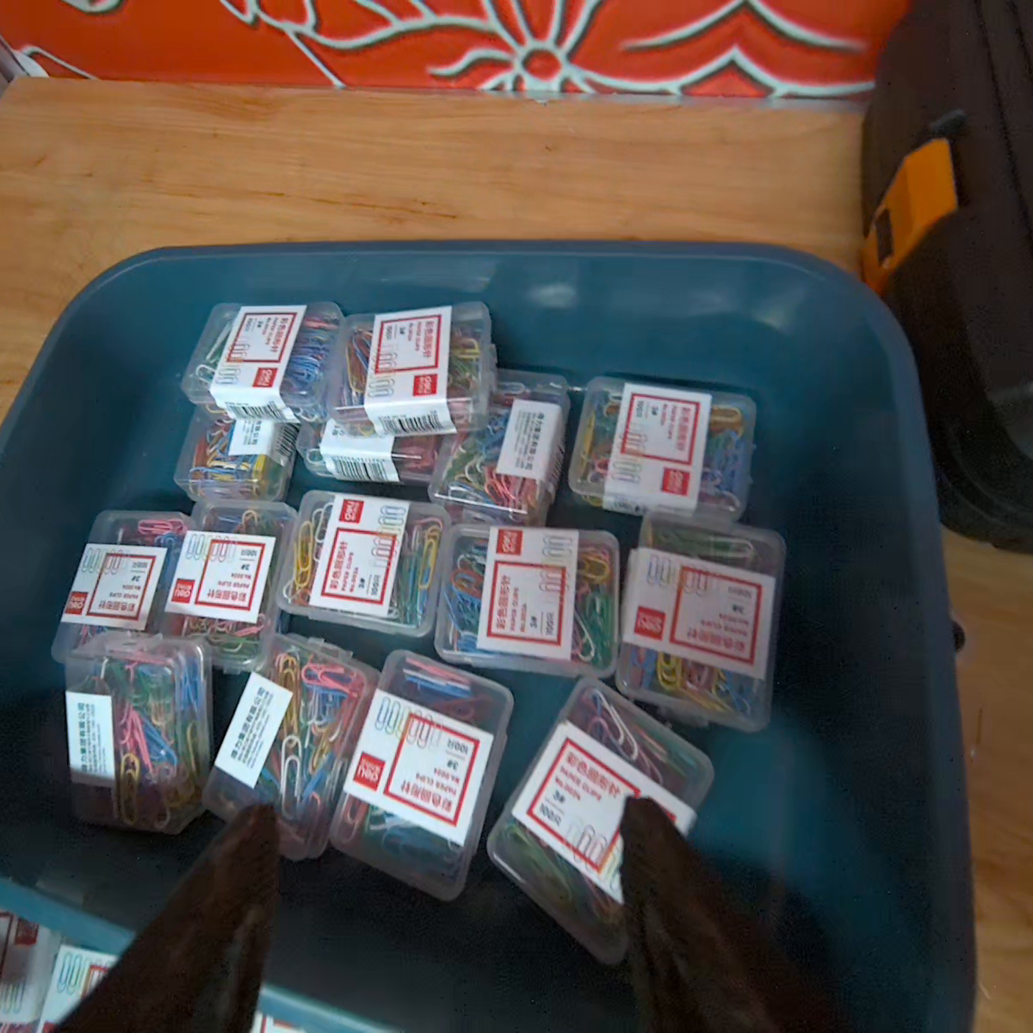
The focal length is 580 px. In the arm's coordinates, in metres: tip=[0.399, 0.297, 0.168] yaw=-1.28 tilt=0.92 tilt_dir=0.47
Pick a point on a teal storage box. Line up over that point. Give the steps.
Teal storage box: pixel (839, 402)
Going straight down, the gripper lands at: (530, 815)
Offset right in the image ≈ 0.118 m
Offset up in the image ≈ 0.127 m
Image right, in the arm's axes = (cos(yaw), sin(yaw)) = (cos(-1.28), sin(-1.28)) = (0.287, -0.958)
Image up, in the arm's axes = (-sin(yaw), cos(yaw)) = (0.958, 0.287)
Move = offset right × image right + offset up × image up = 0.118 × (0.287, -0.958) + 0.127 × (0.958, 0.287) = (0.156, -0.077) m
Goal = tip + move = (0.399, 0.297) + (0.156, -0.077) = (0.555, 0.220) m
Length of the move = √(0.156² + (-0.077)²) = 0.174 m
Already lined up (within 0.02 m)? 0.174 ≥ 0.02, so no
